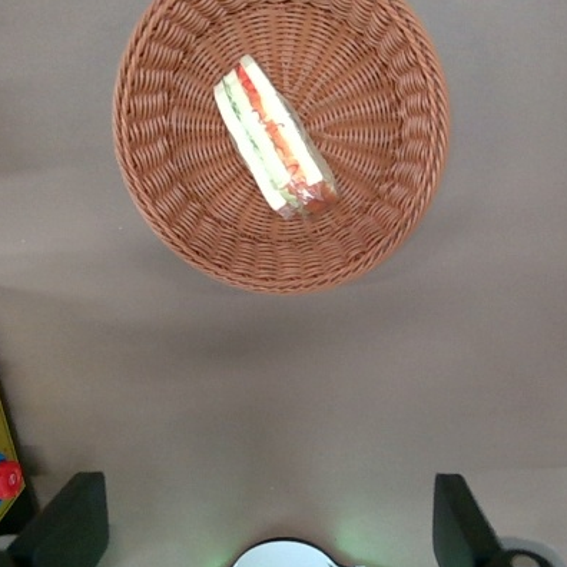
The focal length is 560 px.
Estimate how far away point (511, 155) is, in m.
0.542
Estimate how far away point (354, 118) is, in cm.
51.6
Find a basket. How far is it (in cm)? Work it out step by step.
Position in the image: (342, 46)
Edge pixels: (115, 123), (448, 123)
Apparent size = 448 - 115 = 333 px
Real size ≈ 28.9 cm
Depth = focal length × real size / apparent size = 560 × 28.9 / 333 = 48.6 cm
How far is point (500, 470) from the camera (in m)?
0.673
